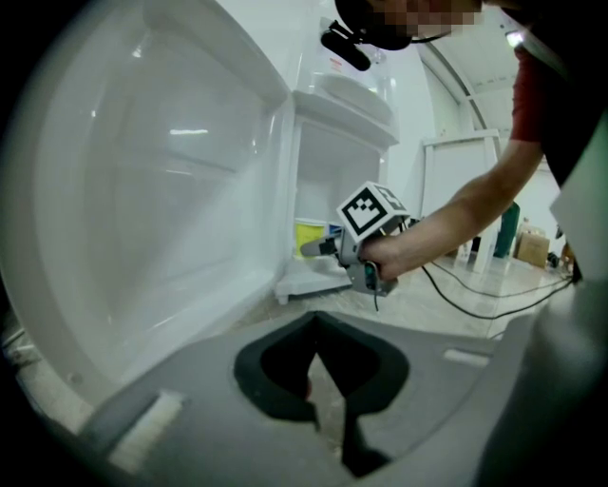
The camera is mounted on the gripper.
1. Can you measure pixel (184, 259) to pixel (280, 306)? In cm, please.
19 centimetres
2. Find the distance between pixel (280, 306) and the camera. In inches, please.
10 inches
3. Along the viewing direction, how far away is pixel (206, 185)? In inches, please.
5 inches
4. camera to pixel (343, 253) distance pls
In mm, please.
217 millimetres
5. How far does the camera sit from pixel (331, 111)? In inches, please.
10 inches
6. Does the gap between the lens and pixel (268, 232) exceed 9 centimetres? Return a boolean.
true
